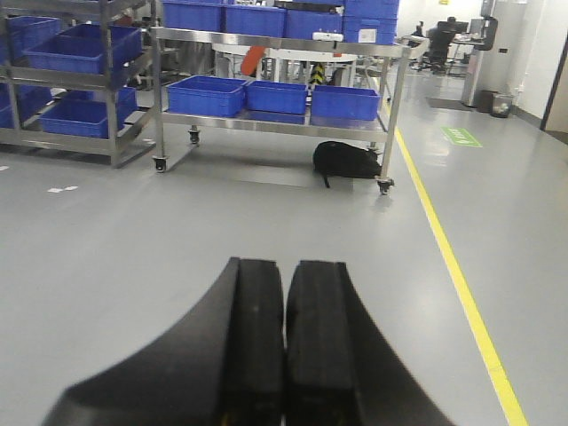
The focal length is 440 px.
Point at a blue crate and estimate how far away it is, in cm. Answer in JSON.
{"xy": [332, 101], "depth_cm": 290.5}
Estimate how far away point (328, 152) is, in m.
2.999
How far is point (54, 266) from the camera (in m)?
1.780
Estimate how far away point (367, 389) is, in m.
0.070
